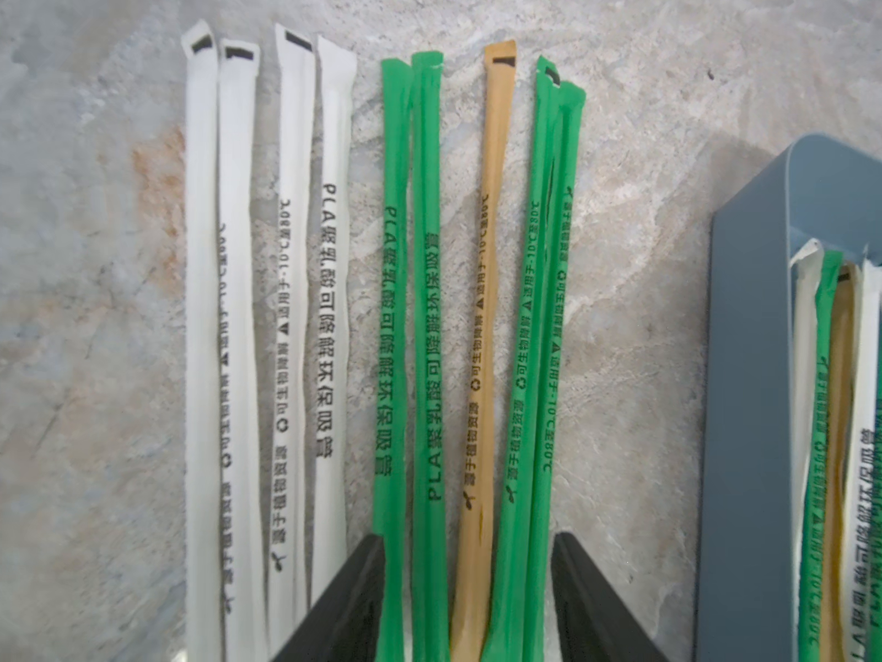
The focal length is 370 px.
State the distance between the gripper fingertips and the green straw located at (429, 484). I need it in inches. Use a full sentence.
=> The green straw located at (429, 484) sits 1.3 inches from the gripper's fingertips.
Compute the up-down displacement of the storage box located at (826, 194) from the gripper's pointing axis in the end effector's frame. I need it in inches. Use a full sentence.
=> Looking through the wrist camera, the vertical separation between the gripper's forward line and the storage box is 2.5 inches up.
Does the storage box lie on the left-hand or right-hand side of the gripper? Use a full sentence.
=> For alignment with the storage box, the direction of travel is right.
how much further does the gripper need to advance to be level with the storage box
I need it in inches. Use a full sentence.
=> Along the tool axis, the storage box sits beyond the tool tip by 4.9 inches.
